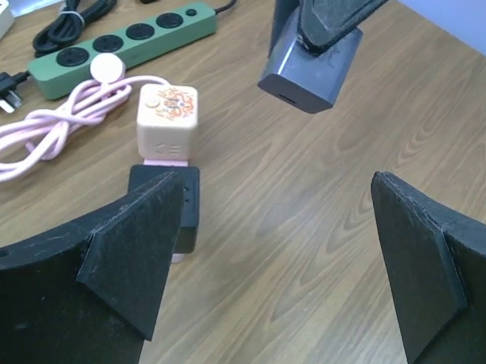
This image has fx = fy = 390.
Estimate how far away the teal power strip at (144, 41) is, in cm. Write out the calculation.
Physical span ≈ 24.4 cm
Opposite edges: (36, 83), (216, 15)
Span in pixels = √((216 − 36)² + (83 − 15)²) = 192 px
Depth = focal length × physical span / span in pixels = 390 × 24.4 / 192 = 49.6 cm
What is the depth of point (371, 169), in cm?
49.1
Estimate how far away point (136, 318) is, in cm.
10.5
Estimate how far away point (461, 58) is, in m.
0.670
